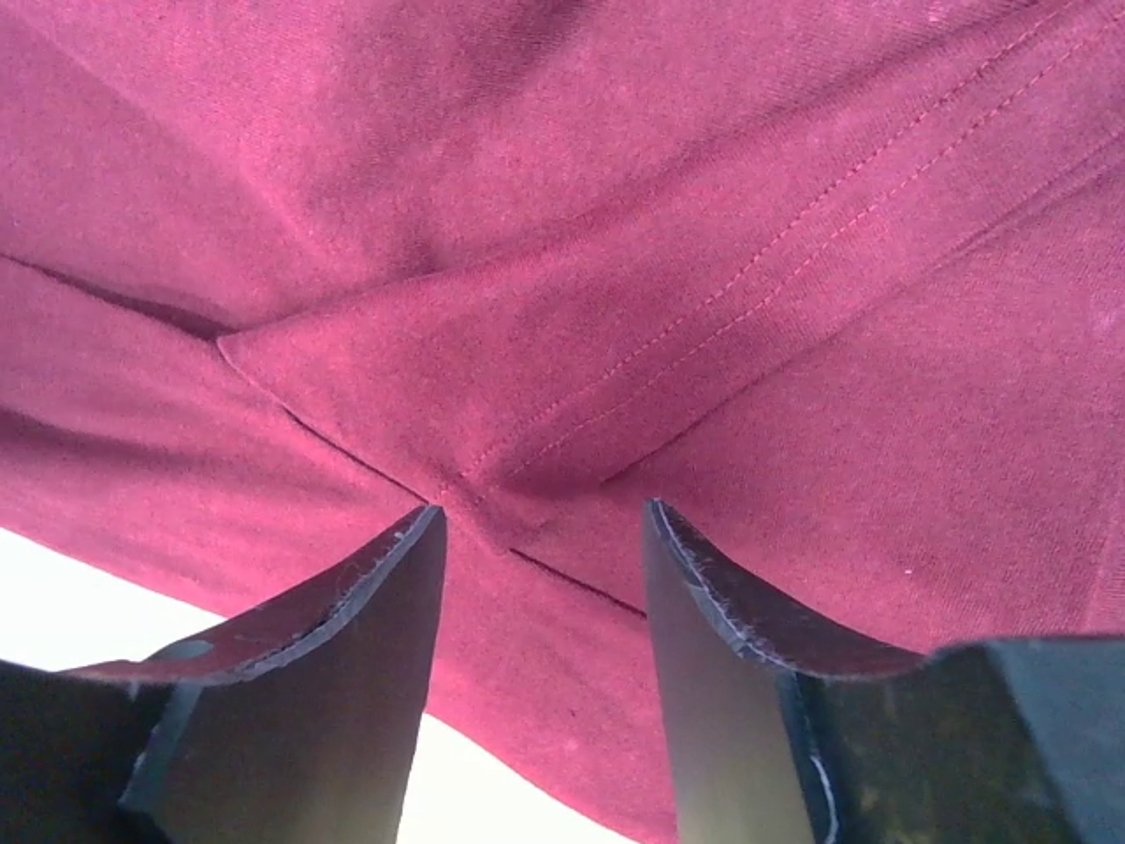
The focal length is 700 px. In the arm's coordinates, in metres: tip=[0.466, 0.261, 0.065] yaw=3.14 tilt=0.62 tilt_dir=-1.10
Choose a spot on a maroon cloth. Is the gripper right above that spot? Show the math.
Maroon cloth: at (616, 213)
Going straight down, the gripper lands at: (573, 476)
Gap right in the picture ≈ 0.011 m
Gap up in the picture ≈ 0.061 m
Picture right, in the arm's axes = (cos(yaw), sin(yaw)) = (cos(3.14), sin(3.14)) = (-1.000, 0.002)
Picture up, in the arm's axes = (-sin(yaw), cos(yaw)) = (-0.002, -1.000)
Move = gap right × picture right + gap up × picture up = 0.011 × (-1.000, 0.002) + 0.061 × (-0.002, -1.000) = (-0.011, -0.061) m
Target = tip + move = (0.466, 0.261) + (-0.011, -0.061) = (0.455, 0.200) m
Length of the move = √((-0.011)² + (-0.061)²) = 0.062 m
Lined up (within 0.02 m)? 0.062 ≥ 0.02, so no
